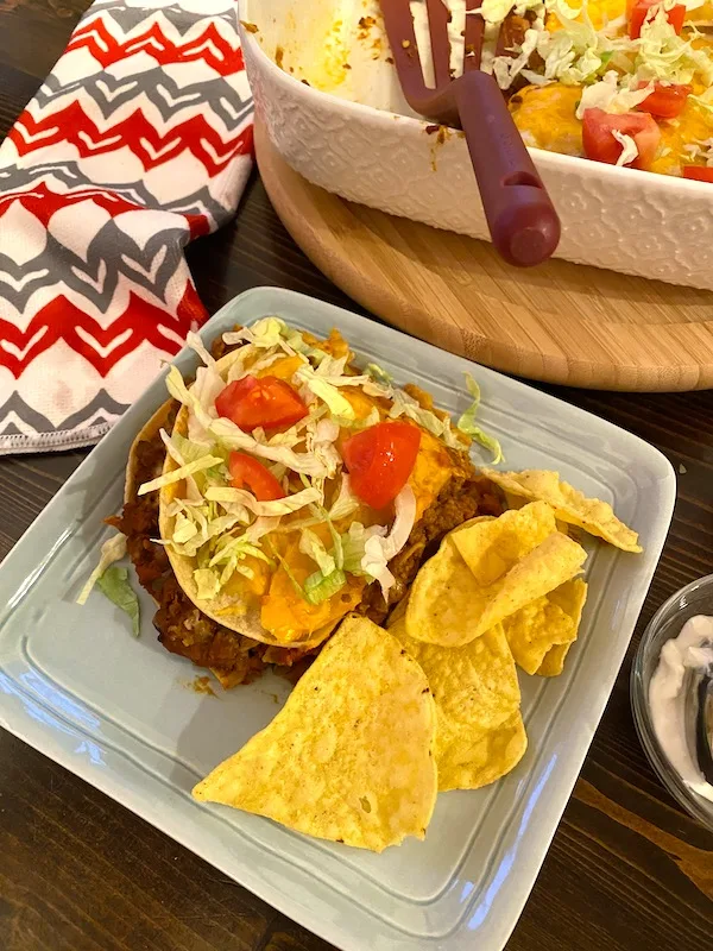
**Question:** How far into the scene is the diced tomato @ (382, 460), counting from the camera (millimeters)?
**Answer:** 303 mm.

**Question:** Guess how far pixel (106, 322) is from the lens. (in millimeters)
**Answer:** 370 mm.

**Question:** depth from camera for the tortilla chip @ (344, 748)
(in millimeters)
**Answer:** 291 mm.

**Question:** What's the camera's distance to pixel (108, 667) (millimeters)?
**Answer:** 308 mm.

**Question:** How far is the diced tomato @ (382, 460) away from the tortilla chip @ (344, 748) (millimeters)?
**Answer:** 76 mm.

